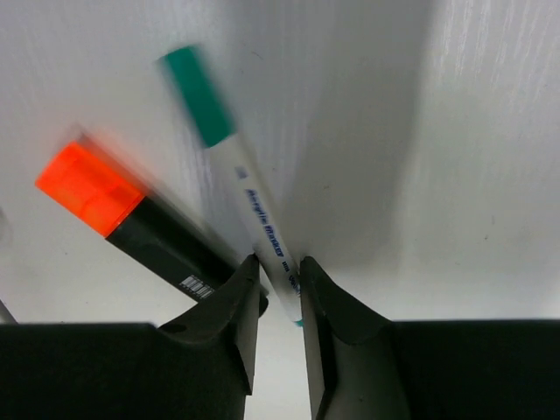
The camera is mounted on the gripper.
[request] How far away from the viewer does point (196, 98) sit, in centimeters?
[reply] 11.5 cm
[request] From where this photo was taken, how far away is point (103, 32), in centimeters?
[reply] 10.9 cm
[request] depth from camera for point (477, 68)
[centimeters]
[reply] 9.9 cm
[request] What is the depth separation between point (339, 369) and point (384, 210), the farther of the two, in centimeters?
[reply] 6.5 cm
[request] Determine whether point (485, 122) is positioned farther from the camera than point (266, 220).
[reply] No
